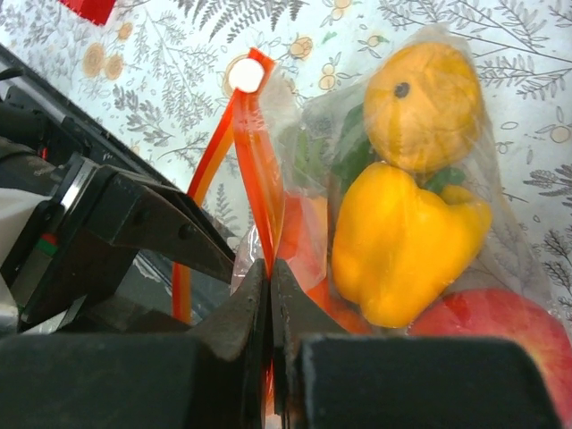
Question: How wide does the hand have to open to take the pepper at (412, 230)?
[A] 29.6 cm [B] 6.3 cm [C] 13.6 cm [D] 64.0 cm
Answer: [B]

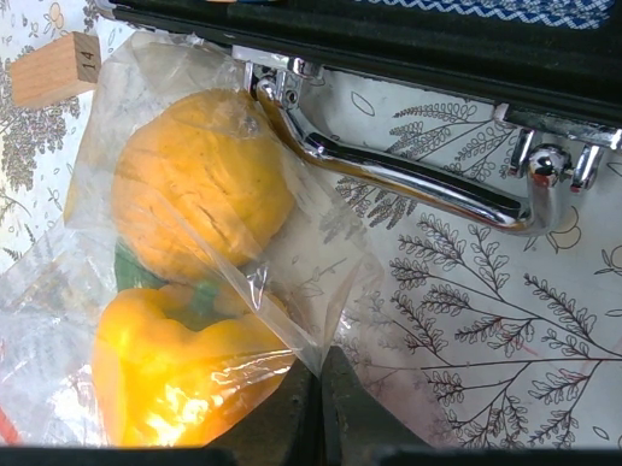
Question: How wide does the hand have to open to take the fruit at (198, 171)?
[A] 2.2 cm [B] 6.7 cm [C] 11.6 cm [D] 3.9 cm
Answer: [B]

